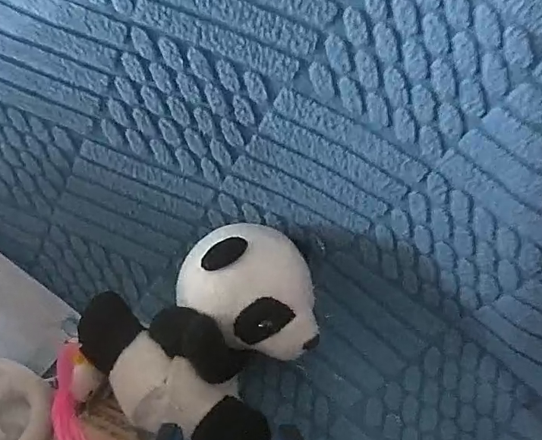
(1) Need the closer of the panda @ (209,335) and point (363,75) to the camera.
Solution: point (363,75)
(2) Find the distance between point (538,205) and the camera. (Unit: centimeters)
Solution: around 18.3 centimeters
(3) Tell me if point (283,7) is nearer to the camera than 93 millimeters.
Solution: no
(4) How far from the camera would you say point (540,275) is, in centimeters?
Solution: around 20.0 centimeters
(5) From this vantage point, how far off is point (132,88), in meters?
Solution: around 0.209 meters
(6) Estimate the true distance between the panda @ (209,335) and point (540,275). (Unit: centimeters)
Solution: around 13.2 centimeters
